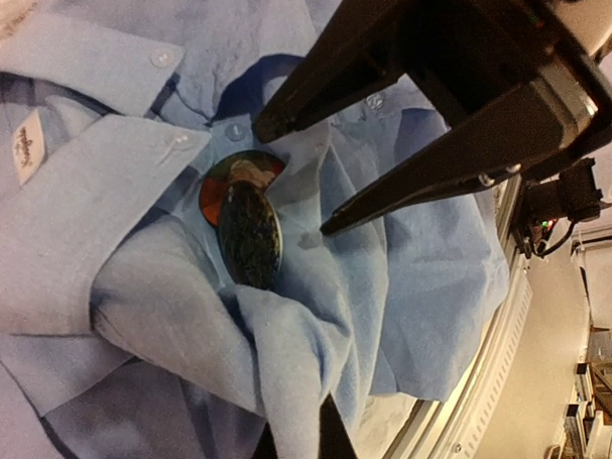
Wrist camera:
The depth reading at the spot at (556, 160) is 0.099 meters.
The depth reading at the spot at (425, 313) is 0.206 meters.
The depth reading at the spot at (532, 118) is 0.073 meters.
